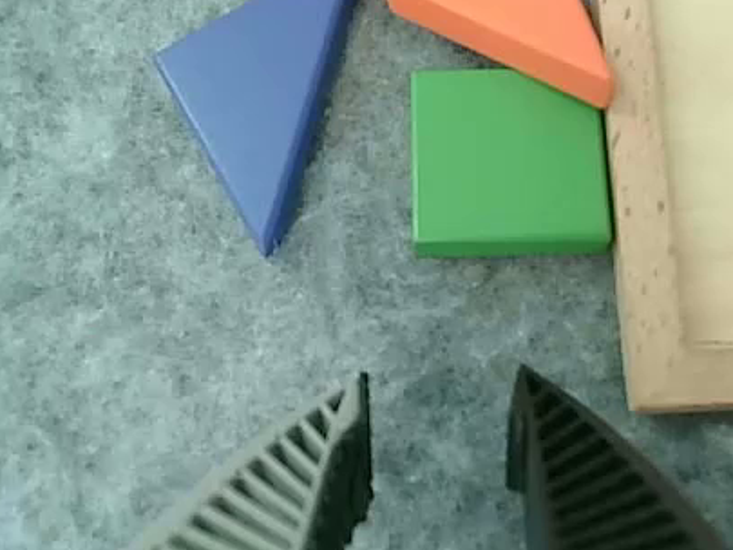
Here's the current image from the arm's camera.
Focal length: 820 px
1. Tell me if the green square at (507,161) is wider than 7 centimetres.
no
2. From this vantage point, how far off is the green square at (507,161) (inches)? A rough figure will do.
6 inches
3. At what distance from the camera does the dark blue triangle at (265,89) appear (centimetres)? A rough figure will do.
15 centimetres
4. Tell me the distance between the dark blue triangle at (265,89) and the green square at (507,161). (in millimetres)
47 millimetres
